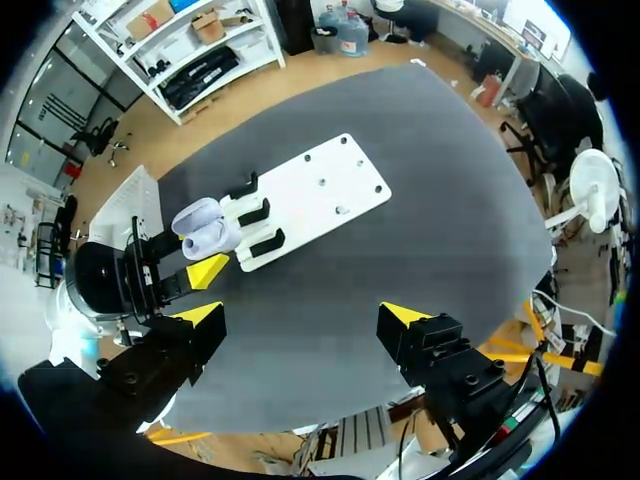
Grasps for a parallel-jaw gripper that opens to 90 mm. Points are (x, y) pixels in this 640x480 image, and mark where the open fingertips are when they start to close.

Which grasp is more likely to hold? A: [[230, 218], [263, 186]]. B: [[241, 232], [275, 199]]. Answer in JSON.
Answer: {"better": "B", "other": "misses"}

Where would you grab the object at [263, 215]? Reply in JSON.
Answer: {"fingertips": [[254, 207], [262, 226]]}

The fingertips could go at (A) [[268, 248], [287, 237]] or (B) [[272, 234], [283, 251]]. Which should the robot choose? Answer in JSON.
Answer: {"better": "B", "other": "too_narrow"}

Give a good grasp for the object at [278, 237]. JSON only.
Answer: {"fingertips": [[266, 235], [276, 257]]}

